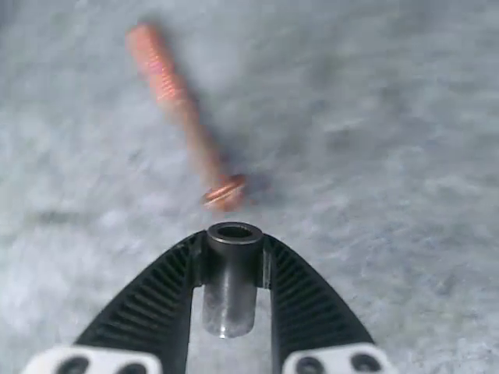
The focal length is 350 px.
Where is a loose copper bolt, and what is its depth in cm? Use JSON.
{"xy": [183, 108], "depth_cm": 13.4}
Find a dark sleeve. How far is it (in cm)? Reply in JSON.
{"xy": [230, 300], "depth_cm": 11.3}
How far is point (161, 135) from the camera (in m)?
0.144
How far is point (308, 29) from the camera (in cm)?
12.4
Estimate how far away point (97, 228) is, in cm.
16.5
